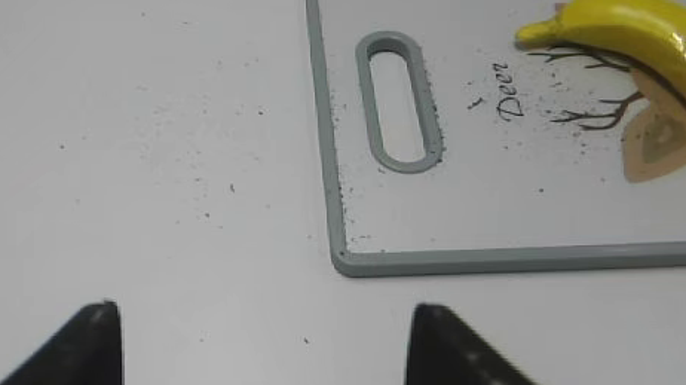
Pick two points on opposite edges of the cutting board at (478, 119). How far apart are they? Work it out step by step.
Physical size ~ 19.7 cm
Edge pixels: (318, 125), (669, 112)
Apparent size = sqrt((669 - 318)**2 + (125 - 112)**2) = 351 px
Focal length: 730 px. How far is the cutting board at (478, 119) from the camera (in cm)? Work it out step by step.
Depth = focal length * physical size / apparent size = 730 * 19.7 / 351 = 41.0 cm
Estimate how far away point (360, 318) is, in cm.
35.5
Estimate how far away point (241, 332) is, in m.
0.353
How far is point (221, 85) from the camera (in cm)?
45.2
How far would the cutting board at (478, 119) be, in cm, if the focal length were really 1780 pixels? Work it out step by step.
Depth = focal length * physical size / apparent size = 1780 * 19.7 / 351 = 99.9 cm
